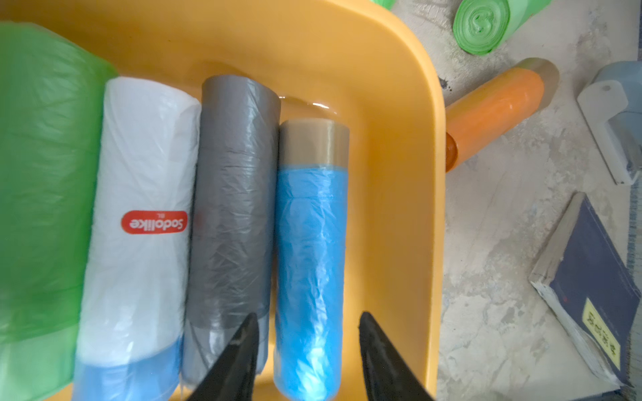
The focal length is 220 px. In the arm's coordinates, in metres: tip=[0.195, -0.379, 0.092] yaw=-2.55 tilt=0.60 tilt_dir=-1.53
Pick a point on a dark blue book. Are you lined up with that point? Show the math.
Dark blue book: at (576, 286)
Where the gripper would land if lowered straight down: (290, 291)
Offset right in the picture ≈ 0.337 m
Offset up in the picture ≈ -0.042 m, ignoring height (the point only appears above the landing spot because of the viewpoint)
Picture right, in the arm's axes = (cos(yaw), sin(yaw)) = (cos(-2.55), sin(-2.55)) = (-0.830, -0.558)
Picture up, in the arm's axes = (-sin(yaw), cos(yaw)) = (0.558, -0.830)
Move = offset right × picture right + offset up × picture up = 0.337 × (-0.830, -0.558) + (-0.042) × (0.558, -0.830) = (-0.303, -0.153) m
Goal = tip + move = (0.195, -0.379) + (-0.303, -0.153) = (-0.108, -0.532) m
Length of the move = √((-0.303)² + (-0.153)²) = 0.339 m
Lined up (within 0.02 m)? 0.339 ≥ 0.02, so no
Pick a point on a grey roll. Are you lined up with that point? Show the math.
Grey roll: at (232, 231)
Where the gripper would land if lowered straight down: (290, 291)
Offset right in the picture ≈ -0.031 m
Offset up in the picture ≈ 0.033 m
Picture right, in the arm's axes = (cos(yaw), sin(yaw)) = (cos(-2.55), sin(-2.55)) = (-0.830, -0.558)
Picture up, in the arm's axes = (-sin(yaw), cos(yaw)) = (0.558, -0.830)
Move = offset right × picture right + offset up × picture up = -0.031 × (-0.830, -0.558) + 0.033 × (0.558, -0.830) = (0.044, -0.010) m
Goal = tip + move = (0.195, -0.379) + (0.044, -0.010) = (0.239, -0.389) m
Length of the move = √(0.044² + (-0.010)²) = 0.045 m
Lined up (within 0.02 m)? 0.045 ≥ 0.02, so no
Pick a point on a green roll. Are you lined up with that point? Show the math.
Green roll: at (54, 78)
Where the gripper would land if lowered straight down: (290, 291)
Offset right in the picture ≈ -0.106 m
Offset up in the picture ≈ 0.098 m
Picture right, in the arm's axes = (cos(yaw), sin(yaw)) = (cos(-2.55), sin(-2.55)) = (-0.830, -0.558)
Picture up, in the arm's axes = (-sin(yaw), cos(yaw)) = (0.558, -0.830)
Move = offset right × picture right + offset up × picture up = -0.106 × (-0.830, -0.558) + 0.098 × (0.558, -0.830) = (0.143, -0.022) m
Goal = tip + move = (0.195, -0.379) + (0.143, -0.022) = (0.338, -0.401) m
Length of the move = √(0.143² + (-0.022)²) = 0.145 m
Lined up (within 0.02 m)? 0.145 ≥ 0.02, so no
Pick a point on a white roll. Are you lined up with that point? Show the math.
White roll: at (130, 336)
Where the gripper would land if lowered straight down: (290, 291)
Offset right in the picture ≈ -0.075 m
Offset up in the picture ≈ -0.011 m
Picture right, in the arm's axes = (cos(yaw), sin(yaw)) = (cos(-2.55), sin(-2.55)) = (-0.830, -0.558)
Picture up, in the arm's axes = (-sin(yaw), cos(yaw)) = (0.558, -0.830)
Move = offset right × picture right + offset up × picture up = -0.075 × (-0.830, -0.558) + (-0.011) × (0.558, -0.830) = (0.056, 0.051) m
Goal = tip + move = (0.195, -0.379) + (0.056, 0.051) = (0.251, -0.328) m
Length of the move = √(0.056² + 0.051²) = 0.076 m
Lined up (within 0.02 m)? 0.076 ≥ 0.02, so no
